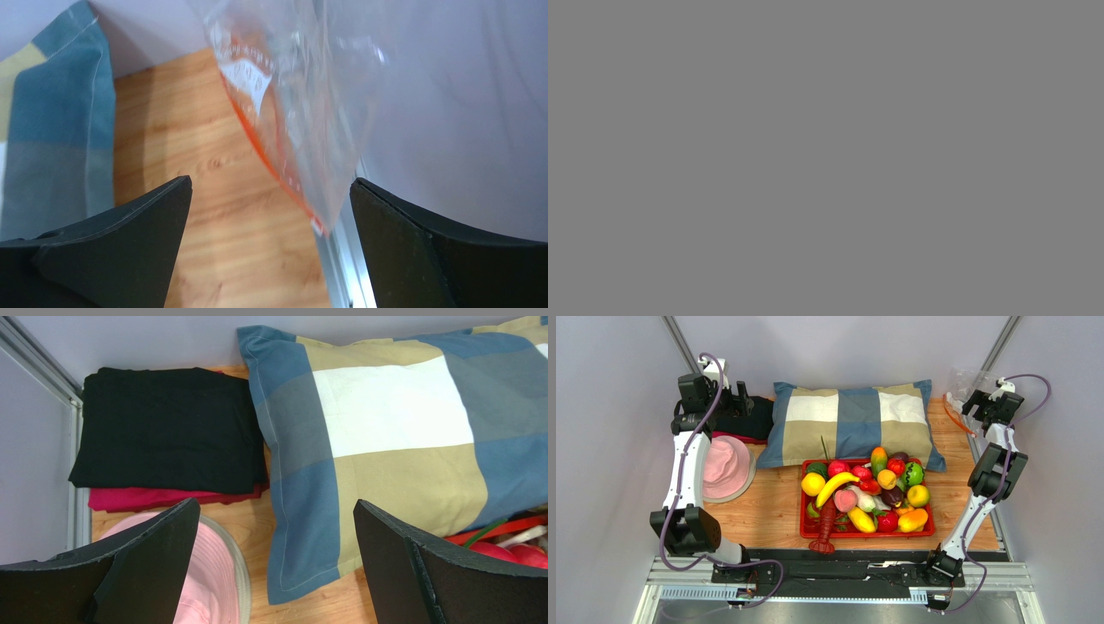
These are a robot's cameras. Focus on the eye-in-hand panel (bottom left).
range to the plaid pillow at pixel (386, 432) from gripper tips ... 26.5 centimetres
